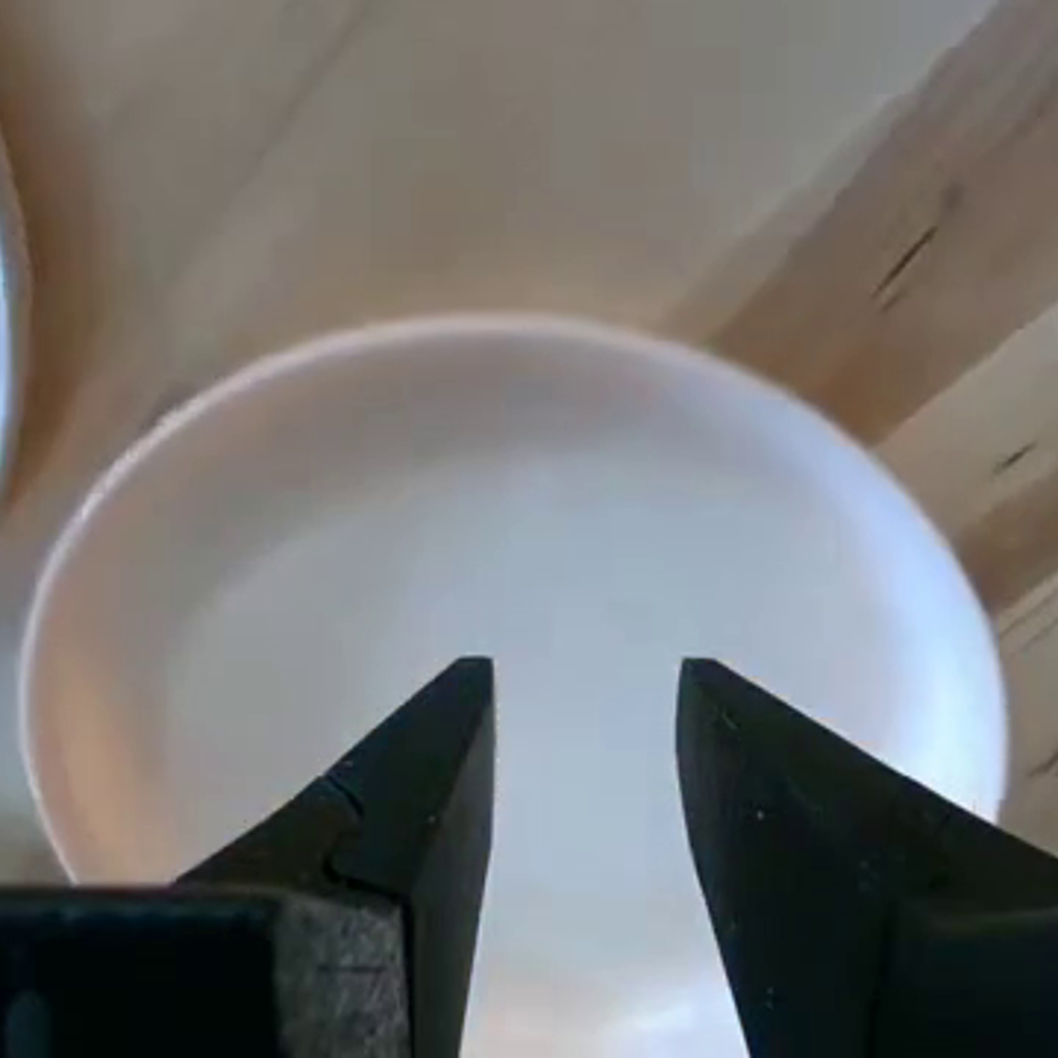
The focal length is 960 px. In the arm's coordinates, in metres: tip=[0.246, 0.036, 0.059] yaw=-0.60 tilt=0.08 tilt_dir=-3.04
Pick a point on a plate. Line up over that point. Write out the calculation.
Plate: at (521, 489)
Spot straight below the gripper: (591, 487)
Offset right in the image ≈ -0.014 m
Offset up in the image ≈ -0.001 m
Image right, in the arm's axes = (cos(yaw), sin(yaw)) = (cos(-0.60), sin(-0.60)) = (0.825, -0.565)
Image up, in the arm's axes = (-sin(yaw), cos(yaw)) = (0.565, 0.825)
Move = offset right × image right + offset up × image up = -0.014 × (0.825, -0.565) + (-0.001) × (0.565, 0.825) = (-0.012, 0.007) m
Goal = tip + move = (0.246, 0.036) + (-0.012, 0.007) = (0.234, 0.043) m
Distance to move = √((-0.012)² + 0.007²) = 0.014 m
Lined up to begin with (within 0.02 m)? 0.014 < 0.02, so yes
